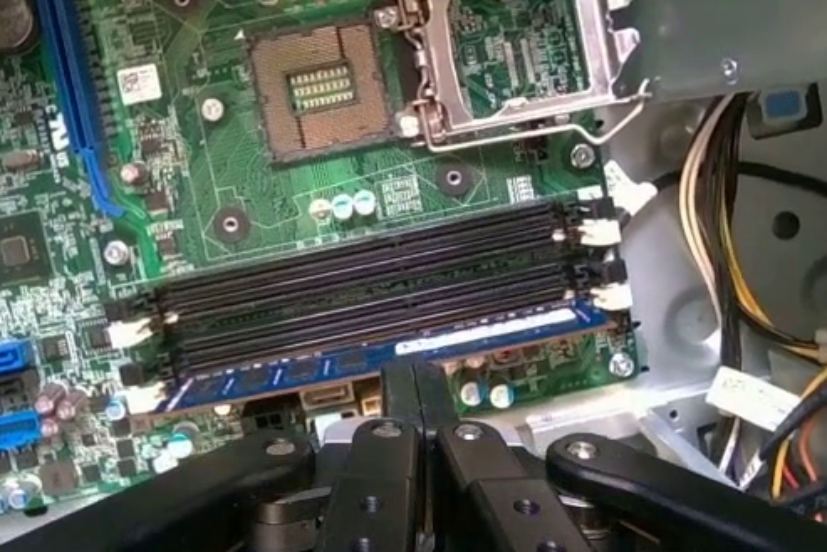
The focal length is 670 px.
> Width across the open processor socket near (324, 89), please.
3.9 centimeters
> What distance separates the ram near (267, 369) from the camera?
20.6 centimeters
> Camera distance of the open processor socket near (324, 89)?
21.5 centimeters
